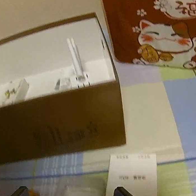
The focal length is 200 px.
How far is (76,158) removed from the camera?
0.292 m

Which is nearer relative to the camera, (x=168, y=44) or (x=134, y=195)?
(x=134, y=195)

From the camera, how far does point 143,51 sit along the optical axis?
1.345 feet

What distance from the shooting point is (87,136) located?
272 mm

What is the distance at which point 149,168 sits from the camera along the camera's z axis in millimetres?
225

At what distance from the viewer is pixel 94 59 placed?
469 millimetres

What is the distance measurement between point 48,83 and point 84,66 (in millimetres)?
88

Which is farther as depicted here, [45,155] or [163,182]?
[45,155]

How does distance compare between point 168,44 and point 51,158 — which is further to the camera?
point 168,44

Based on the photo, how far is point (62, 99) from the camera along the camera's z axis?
8.83 inches

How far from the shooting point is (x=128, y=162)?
23.7 cm

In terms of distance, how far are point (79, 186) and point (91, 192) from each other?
20 mm

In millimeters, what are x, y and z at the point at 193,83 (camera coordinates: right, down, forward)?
(183, -35, 371)

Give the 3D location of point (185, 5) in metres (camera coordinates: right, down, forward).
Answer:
(0.153, -0.167, 0.316)

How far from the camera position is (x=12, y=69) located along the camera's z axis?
45.8cm

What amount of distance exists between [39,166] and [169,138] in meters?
0.200

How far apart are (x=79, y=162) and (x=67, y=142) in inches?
1.45
